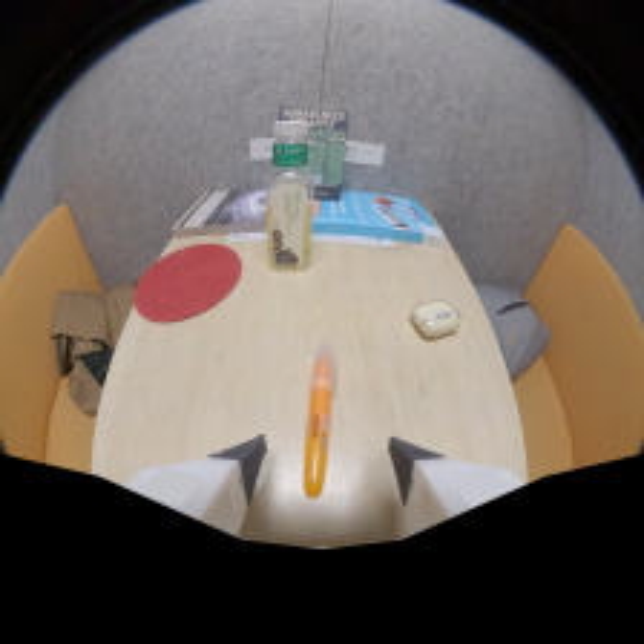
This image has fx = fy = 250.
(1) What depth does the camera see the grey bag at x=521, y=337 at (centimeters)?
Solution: Around 46.0cm
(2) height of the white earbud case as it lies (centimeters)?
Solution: Around 2.6cm
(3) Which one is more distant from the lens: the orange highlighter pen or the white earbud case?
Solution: The white earbud case
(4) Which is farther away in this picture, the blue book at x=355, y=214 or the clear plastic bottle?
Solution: The blue book
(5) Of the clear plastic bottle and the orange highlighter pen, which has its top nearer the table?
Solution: The orange highlighter pen
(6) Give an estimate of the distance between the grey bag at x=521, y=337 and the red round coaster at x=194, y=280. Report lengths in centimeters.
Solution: Around 68.0cm
